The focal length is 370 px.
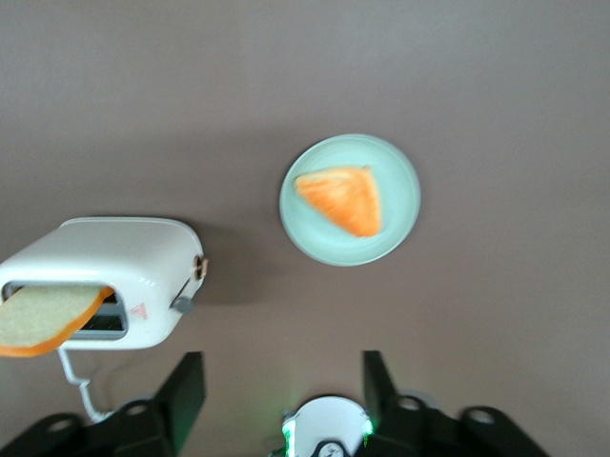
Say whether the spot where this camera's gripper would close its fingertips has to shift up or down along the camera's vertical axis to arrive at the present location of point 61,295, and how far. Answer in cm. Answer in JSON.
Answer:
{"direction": "down", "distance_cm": 2.7}

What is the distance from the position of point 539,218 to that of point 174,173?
560 mm

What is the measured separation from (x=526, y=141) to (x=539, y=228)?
0.14 metres

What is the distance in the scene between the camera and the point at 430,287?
0.61 meters

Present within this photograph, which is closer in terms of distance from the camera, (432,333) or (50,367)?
(432,333)

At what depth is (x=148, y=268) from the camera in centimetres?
44.8

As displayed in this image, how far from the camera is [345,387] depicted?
0.70m

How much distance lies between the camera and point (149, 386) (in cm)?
70.5

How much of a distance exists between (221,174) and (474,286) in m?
0.45

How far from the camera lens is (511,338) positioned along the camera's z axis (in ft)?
2.12

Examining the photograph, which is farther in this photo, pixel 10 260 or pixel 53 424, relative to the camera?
pixel 10 260

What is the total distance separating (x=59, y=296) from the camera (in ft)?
1.45

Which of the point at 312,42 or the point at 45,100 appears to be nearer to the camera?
the point at 312,42

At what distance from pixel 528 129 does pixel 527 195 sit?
0.10 meters

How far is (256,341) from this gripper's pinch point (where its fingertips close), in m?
0.53

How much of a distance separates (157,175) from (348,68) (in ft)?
1.04

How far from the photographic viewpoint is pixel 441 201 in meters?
0.56

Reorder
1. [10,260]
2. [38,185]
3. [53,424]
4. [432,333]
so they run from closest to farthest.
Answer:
[53,424]
[10,260]
[38,185]
[432,333]

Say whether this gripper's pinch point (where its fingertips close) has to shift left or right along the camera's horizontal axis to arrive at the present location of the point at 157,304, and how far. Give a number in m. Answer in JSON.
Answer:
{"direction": "left", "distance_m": 0.175}

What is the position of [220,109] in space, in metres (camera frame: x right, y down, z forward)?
(-0.123, -0.167, 0.511)

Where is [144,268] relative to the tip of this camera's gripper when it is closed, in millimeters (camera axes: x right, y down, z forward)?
(-191, -5, 290)

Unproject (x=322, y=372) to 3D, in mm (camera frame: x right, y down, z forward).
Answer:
(25, 268, 685)

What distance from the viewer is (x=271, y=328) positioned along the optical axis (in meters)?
0.65

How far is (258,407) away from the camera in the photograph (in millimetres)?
720

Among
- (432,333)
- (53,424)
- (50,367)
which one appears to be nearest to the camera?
(53,424)

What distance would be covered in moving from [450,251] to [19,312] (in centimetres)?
58.7

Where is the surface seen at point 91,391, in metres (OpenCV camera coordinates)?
(-0.427, 0.318, 0.712)
